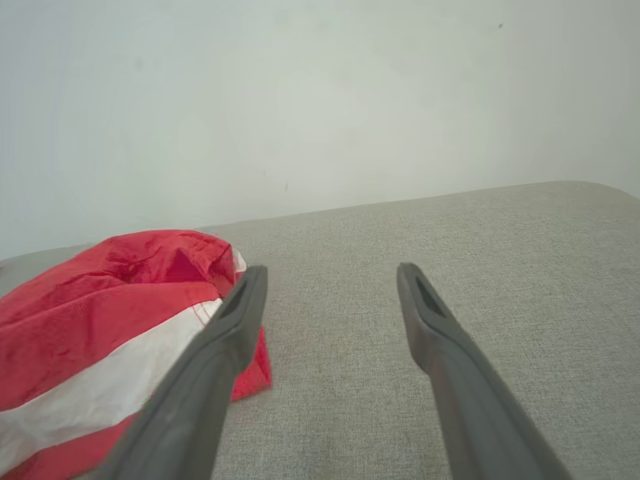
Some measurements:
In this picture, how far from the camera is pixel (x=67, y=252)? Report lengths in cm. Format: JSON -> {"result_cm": 52.6}
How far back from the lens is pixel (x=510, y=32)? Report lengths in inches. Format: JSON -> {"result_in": 19.5}
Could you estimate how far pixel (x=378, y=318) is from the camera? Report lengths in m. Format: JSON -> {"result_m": 0.248}
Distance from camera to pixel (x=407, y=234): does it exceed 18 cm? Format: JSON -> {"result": true}
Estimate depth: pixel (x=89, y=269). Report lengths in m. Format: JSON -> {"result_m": 0.244}
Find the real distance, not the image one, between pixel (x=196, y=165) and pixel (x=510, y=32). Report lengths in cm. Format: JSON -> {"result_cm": 57.1}
